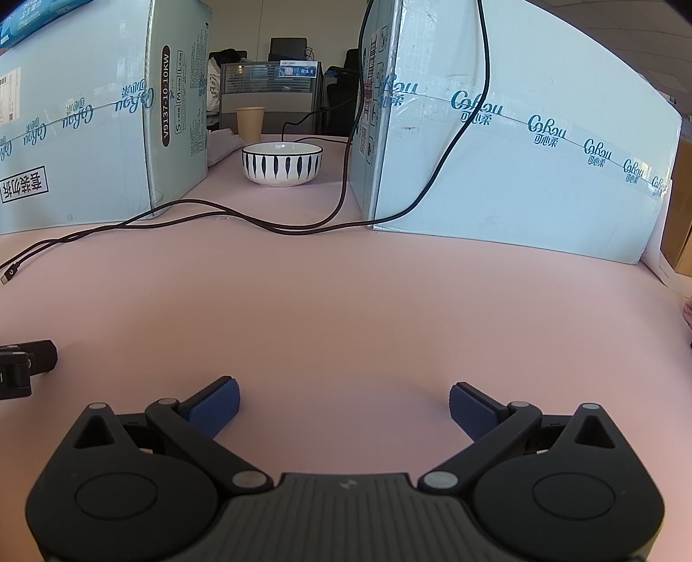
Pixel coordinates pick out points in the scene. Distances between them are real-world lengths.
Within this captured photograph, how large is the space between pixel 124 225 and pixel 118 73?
0.169 meters

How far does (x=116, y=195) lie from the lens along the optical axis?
293 millimetres

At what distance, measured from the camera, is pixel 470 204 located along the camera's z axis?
1.039ft

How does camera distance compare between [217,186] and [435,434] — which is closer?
[435,434]

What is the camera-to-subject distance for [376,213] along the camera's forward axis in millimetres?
317

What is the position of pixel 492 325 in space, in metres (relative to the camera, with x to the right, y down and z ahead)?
(0.103, 0.030, 0.215)

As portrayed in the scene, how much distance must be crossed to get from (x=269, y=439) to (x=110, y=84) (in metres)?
0.357

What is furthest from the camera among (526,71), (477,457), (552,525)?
(526,71)

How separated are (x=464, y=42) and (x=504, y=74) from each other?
0.050 m

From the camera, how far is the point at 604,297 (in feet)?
0.904

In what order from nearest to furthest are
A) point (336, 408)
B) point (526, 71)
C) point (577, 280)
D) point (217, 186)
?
point (336, 408), point (526, 71), point (577, 280), point (217, 186)

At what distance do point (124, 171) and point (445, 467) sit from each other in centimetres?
37.6

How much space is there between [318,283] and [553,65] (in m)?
0.321

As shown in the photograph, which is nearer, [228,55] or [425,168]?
[425,168]

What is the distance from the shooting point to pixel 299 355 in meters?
0.175

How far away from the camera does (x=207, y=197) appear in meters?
0.376

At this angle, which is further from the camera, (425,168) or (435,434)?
(425,168)

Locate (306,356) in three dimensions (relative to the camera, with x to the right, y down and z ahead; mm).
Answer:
(-22, 41, 176)

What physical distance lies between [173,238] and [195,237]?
0.024 metres

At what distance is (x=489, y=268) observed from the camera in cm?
28.9

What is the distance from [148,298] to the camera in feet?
0.665

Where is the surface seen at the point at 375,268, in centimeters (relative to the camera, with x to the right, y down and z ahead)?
(2.4, -1.0, 26.4)

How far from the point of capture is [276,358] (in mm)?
171
